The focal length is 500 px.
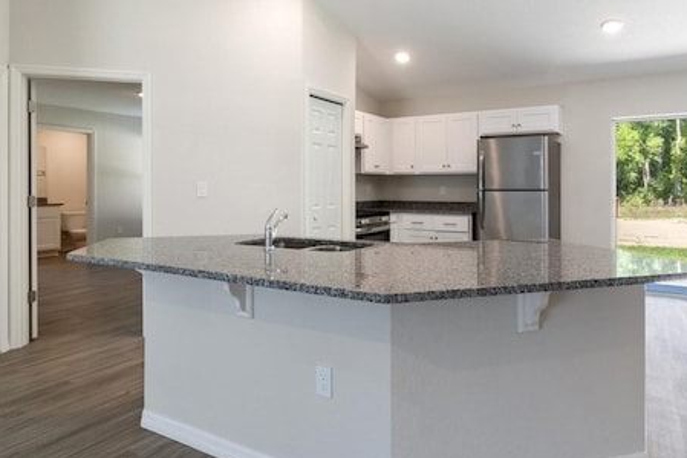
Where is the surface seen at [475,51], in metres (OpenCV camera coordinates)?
(1.29, -1.74, 4.72)

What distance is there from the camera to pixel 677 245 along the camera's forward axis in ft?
15.8

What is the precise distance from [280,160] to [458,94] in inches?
109

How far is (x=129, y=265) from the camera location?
1.97 m

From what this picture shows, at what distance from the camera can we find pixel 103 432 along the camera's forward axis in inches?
96.8

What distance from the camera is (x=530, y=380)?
1.82m

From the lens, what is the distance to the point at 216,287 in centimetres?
219

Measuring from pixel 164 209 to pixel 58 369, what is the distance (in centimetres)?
121

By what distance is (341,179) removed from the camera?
4.71m

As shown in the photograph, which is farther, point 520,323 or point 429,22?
point 429,22

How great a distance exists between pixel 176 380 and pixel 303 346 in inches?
31.5

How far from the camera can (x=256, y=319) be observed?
6.78 ft

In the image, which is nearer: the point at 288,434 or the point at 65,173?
the point at 288,434

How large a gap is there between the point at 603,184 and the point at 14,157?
5.16 metres

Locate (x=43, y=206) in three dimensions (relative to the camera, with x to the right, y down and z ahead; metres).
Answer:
(-4.76, -0.39, 8.47)

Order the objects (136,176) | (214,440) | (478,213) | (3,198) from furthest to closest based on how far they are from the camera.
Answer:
(136,176)
(478,213)
(3,198)
(214,440)

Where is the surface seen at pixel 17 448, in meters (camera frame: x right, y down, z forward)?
(-1.40, 0.94, 2.36)

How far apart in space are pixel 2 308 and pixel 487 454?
11.1 feet

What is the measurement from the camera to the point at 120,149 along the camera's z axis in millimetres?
8688

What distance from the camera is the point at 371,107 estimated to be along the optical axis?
20.5 feet

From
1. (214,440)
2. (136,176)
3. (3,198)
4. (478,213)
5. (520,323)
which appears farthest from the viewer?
(136,176)

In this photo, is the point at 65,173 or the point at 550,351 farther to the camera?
the point at 65,173

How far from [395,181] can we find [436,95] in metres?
1.20
